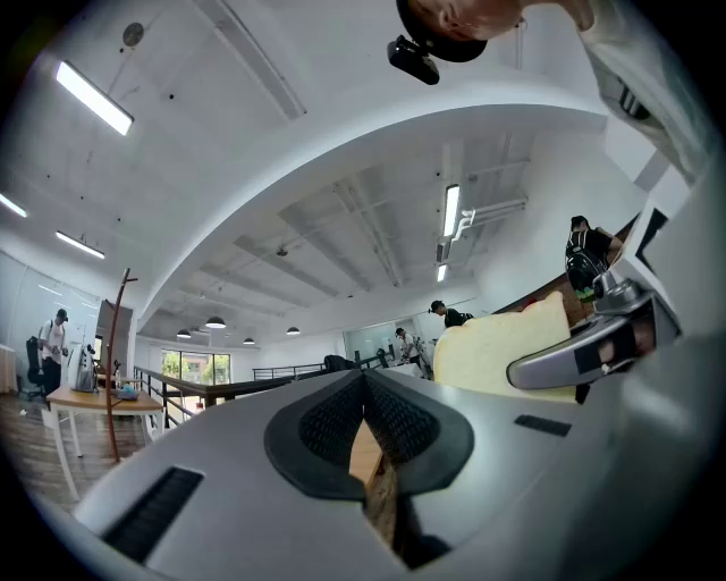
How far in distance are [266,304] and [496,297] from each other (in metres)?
7.862

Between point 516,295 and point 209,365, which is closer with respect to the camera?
point 516,295

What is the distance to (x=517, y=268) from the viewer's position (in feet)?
10.302

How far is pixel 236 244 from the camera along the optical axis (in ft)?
9.964

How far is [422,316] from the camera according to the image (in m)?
5.821

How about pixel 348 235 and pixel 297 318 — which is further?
pixel 297 318

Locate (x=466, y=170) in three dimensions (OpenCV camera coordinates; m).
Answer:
(1.568, -1.749, 2.015)

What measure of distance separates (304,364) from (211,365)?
3778 millimetres

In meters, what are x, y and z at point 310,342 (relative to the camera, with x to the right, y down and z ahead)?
(-1.955, 2.073, 6.218)

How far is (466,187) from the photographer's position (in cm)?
239.6

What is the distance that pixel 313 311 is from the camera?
22.057 ft

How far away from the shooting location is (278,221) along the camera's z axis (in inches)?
115.52

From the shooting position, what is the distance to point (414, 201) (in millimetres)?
2784

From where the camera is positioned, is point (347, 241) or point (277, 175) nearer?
point (277, 175)

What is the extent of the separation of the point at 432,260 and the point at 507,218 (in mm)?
2362

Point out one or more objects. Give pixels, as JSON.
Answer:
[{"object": "bread", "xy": [499, 355]}]

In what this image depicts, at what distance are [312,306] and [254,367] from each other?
3.527 meters

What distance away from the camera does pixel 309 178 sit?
91.5cm
